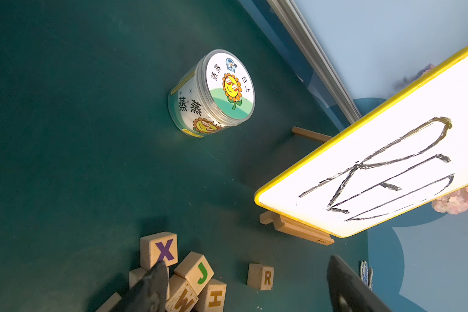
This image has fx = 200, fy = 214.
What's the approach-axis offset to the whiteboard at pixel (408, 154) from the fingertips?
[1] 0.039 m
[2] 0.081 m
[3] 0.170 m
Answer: 3
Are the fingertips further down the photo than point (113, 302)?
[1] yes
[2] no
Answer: 2
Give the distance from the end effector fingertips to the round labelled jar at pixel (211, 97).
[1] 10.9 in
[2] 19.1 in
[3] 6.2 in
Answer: 3
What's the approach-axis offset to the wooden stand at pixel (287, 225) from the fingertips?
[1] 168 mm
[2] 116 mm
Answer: 1
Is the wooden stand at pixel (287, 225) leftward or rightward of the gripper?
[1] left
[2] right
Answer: 2
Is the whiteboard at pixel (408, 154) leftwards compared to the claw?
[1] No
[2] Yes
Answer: 1
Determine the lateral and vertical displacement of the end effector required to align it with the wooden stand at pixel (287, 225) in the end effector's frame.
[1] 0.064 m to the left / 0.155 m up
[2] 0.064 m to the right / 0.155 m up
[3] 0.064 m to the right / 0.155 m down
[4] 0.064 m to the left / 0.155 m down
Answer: 3
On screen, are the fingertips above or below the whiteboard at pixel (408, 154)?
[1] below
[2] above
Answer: 1
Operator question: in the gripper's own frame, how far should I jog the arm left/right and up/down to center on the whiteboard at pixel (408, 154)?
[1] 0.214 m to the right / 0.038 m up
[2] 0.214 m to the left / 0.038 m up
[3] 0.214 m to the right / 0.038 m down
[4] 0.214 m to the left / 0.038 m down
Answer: 3
